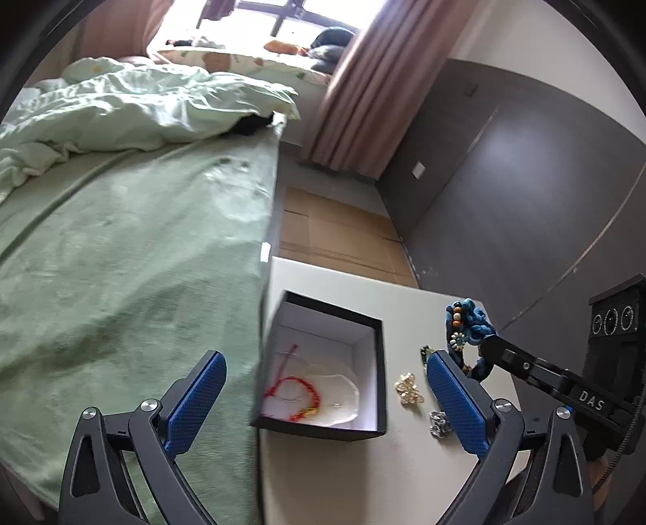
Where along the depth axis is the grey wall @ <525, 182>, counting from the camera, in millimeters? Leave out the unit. 636
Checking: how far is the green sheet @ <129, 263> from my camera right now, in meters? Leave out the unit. 0.224
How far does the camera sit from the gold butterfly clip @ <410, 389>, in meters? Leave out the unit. 0.264
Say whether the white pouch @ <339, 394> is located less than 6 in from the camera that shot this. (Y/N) N.
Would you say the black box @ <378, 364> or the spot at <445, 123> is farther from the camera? spot at <445, 123>
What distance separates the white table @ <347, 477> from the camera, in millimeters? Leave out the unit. 178
